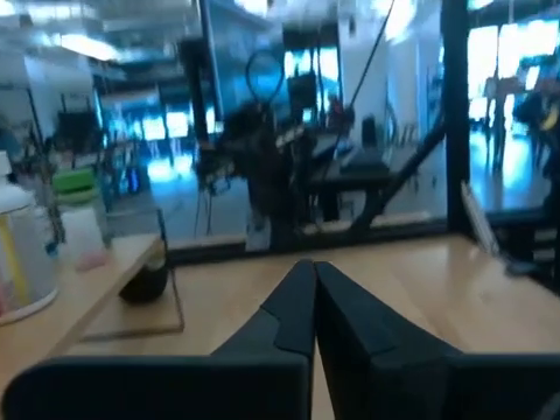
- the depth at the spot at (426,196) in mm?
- That's 839 millimeters.
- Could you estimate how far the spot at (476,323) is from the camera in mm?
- The spot at (476,323) sits about 465 millimeters away.
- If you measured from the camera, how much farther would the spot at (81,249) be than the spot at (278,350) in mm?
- My estimate is 339 millimeters.
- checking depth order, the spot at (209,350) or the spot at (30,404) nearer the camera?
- The spot at (30,404), it seems.
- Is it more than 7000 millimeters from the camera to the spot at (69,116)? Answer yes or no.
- No
